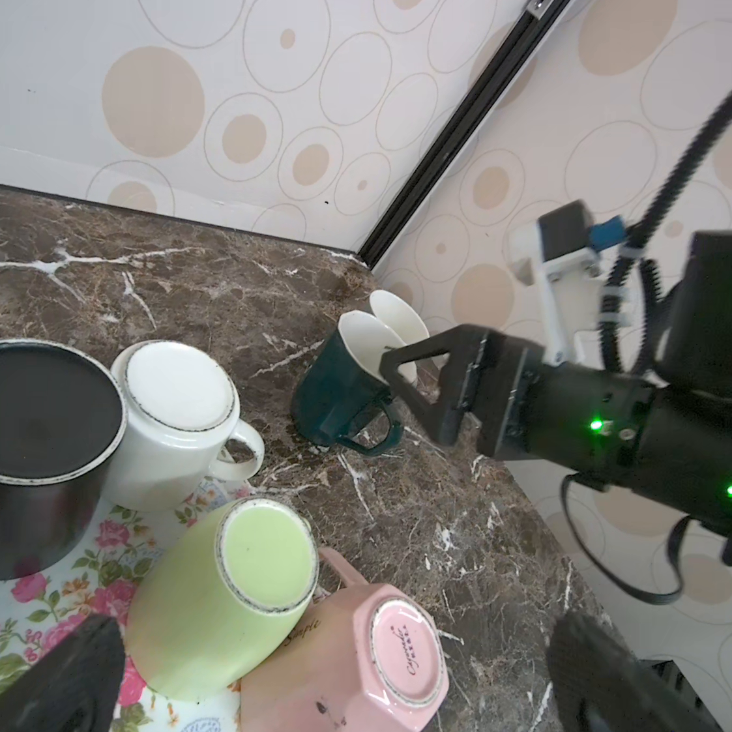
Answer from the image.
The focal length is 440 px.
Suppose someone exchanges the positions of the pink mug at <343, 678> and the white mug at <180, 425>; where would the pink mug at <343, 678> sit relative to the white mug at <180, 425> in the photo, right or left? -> Left.
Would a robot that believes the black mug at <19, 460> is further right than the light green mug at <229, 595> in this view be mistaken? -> Yes.
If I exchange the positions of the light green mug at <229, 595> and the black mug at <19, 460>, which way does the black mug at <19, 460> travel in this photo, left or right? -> Right.
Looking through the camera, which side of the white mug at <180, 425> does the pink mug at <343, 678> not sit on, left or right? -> Left.
